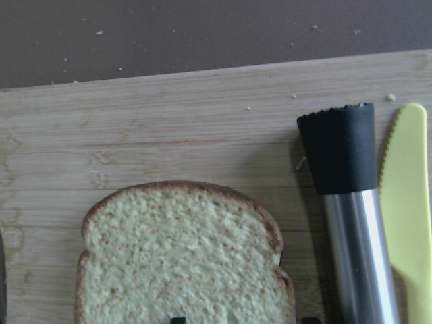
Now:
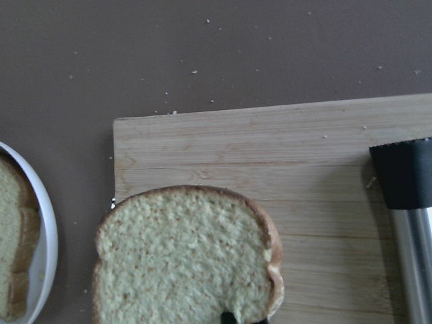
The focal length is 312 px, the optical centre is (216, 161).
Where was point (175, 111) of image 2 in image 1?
[75, 82]
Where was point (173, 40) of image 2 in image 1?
out of view
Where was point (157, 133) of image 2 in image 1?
[48, 108]
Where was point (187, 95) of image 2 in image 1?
[90, 61]
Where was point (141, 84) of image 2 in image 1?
[34, 49]
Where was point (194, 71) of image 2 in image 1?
[99, 32]
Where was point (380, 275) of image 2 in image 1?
[311, 275]
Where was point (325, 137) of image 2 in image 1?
[248, 109]
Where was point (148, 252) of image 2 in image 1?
moved
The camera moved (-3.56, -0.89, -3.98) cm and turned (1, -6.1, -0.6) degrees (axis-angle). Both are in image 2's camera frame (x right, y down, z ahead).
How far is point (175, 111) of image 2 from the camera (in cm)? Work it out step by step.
Match in image 1: (75, 82)
Lens distortion: small
Without the rotation = (75, 82) rotated by (-1, 6.1, 0.6) degrees = (115, 90)
Disparity in x = 115 - 175 = -60 px
Pixels from centre = 115 - 216 = -101 px
Depth = (focal length * move right - pixels from centre * move ahead) / disparity = (312 * (-3.56) - (-101) * (-3.98)) / (-60) = (-1110.72 - 401.98) / (-60) = -1512.7 / (-60) = 25.2 cm
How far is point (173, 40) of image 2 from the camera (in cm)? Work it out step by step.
Match in image 1: out of view, so can't triangulate
Depth: about 25.6 cm
